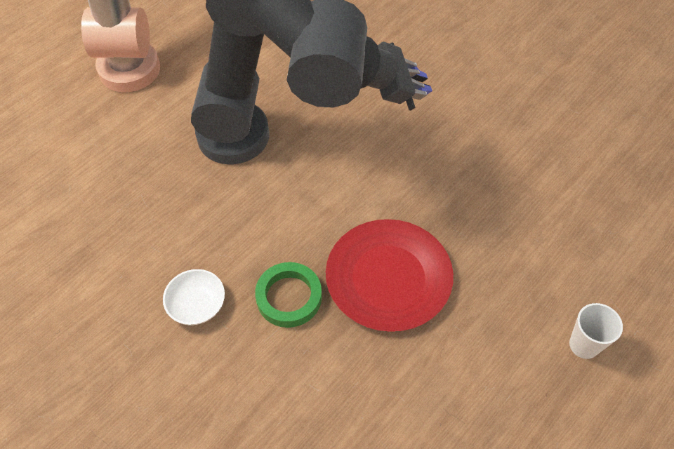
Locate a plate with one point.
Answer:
(389, 275)

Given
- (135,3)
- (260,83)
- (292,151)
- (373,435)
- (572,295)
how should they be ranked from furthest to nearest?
(135,3) → (260,83) → (292,151) → (572,295) → (373,435)

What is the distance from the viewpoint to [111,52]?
136.4 centimetres

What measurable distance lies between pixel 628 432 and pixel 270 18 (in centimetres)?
80.8

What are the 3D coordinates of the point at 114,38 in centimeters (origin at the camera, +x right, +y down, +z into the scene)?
(-42.3, -35.3, 133.9)

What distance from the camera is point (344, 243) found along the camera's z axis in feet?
4.00

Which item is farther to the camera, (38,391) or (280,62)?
(280,62)

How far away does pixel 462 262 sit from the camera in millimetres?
1215

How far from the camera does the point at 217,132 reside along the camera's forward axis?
1.27 m

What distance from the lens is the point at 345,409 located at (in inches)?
42.46

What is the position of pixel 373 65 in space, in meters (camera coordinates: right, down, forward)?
(0.054, -0.234, 1.036)

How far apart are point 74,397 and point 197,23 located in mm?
848

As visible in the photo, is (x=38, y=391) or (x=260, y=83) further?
(x=260, y=83)

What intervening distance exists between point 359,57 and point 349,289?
396mm

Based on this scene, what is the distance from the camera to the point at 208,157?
1337 mm

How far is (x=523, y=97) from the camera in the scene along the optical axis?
1.42 meters

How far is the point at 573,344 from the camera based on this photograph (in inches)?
43.52

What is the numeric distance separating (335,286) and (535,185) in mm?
428
